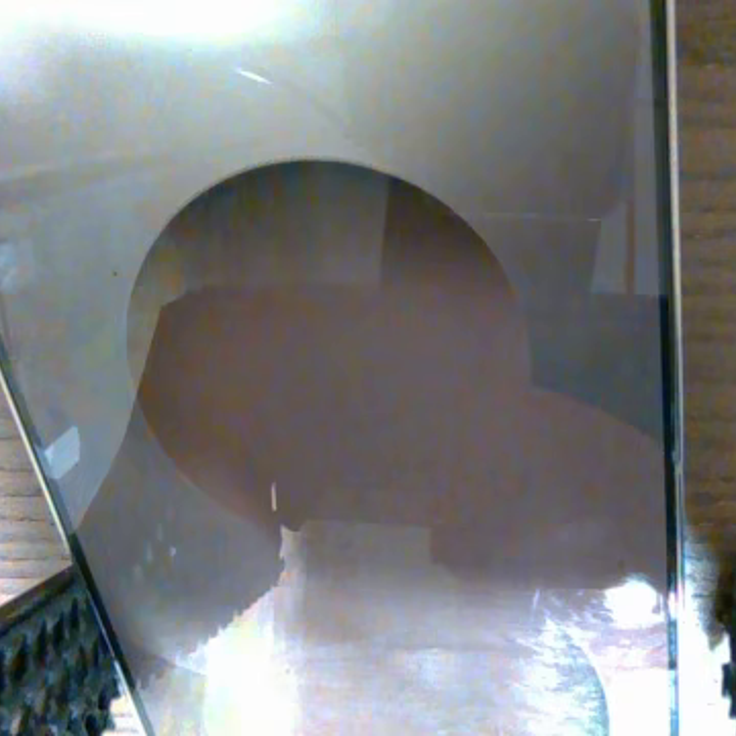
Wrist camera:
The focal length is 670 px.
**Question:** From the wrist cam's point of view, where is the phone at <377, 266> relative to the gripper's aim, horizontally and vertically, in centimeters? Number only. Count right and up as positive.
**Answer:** [-0.7, 4.8]

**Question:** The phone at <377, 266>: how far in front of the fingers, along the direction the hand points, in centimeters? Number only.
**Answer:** 0.6

